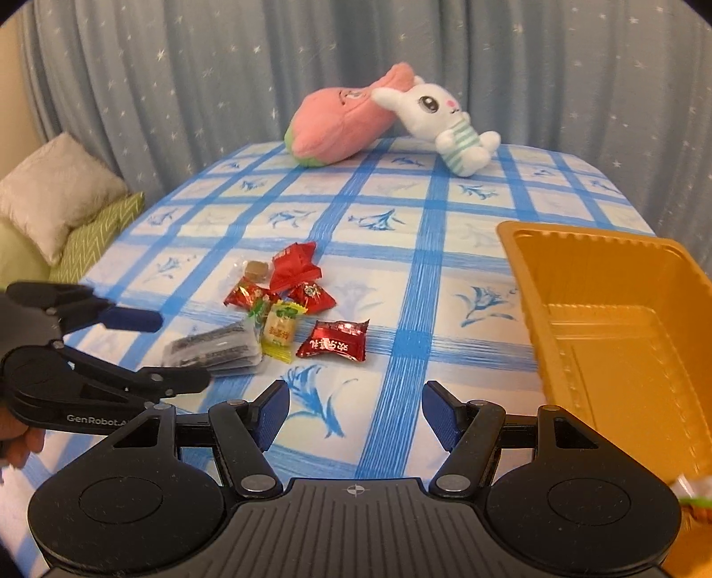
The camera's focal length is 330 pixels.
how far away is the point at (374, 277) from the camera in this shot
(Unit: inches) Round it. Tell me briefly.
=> From the viewpoint of this photo, the point at (374, 277) is 12 in away.
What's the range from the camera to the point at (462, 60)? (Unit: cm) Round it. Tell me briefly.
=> Along the camera's viewing axis, the point at (462, 60) is 50 cm out.
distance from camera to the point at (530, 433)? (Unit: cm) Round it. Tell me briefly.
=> In this image, the depth of the point at (530, 433) is roughly 8 cm.
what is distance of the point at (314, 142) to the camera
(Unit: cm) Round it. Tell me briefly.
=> Looking through the camera, the point at (314, 142) is about 43 cm away.
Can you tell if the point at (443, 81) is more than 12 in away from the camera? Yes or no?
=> yes
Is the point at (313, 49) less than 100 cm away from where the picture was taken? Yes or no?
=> yes
